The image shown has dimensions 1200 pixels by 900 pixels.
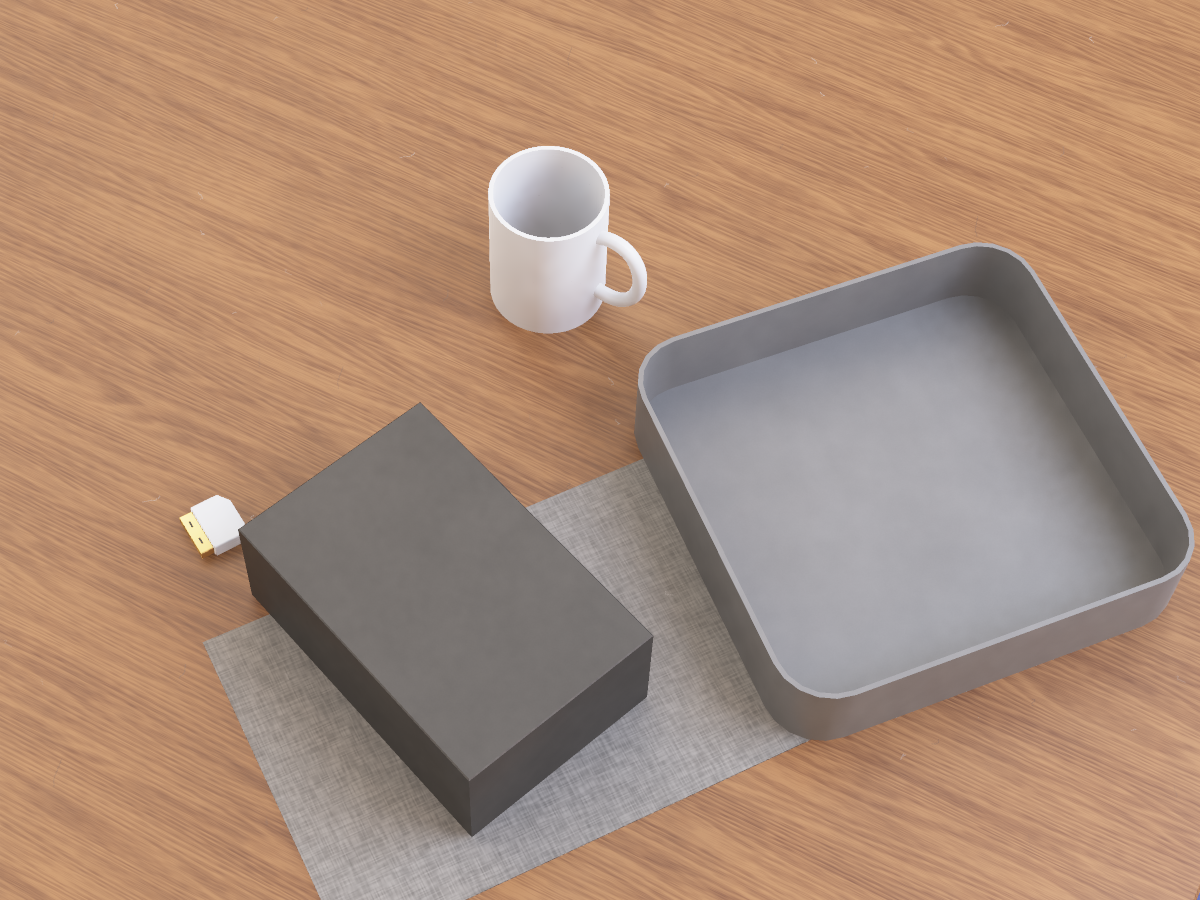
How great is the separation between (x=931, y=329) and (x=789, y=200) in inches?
5.83

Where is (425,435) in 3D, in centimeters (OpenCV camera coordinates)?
(-10.9, -0.9, 140.1)

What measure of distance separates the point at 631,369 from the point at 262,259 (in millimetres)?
274

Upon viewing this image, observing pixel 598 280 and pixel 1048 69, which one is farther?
pixel 1048 69

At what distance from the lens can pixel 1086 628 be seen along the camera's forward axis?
1.403 meters

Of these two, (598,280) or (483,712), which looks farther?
(598,280)

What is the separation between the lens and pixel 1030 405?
5.002 ft

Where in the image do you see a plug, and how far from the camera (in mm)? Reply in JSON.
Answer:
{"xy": [213, 526], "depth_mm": 1448}

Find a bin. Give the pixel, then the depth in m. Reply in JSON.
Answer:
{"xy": [906, 488], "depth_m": 1.487}

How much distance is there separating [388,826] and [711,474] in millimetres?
322

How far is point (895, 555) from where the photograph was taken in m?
1.459

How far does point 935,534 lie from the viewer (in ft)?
4.818

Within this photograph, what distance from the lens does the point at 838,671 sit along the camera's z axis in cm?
141.3

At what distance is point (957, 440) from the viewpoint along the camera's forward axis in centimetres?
150.8

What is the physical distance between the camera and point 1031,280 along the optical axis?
1.516m

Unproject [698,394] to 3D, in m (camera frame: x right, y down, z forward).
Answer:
(0.067, -0.038, 1.522)

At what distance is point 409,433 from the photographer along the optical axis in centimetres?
140.2

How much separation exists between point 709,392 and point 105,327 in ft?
1.369

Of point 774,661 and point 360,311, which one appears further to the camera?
point 360,311
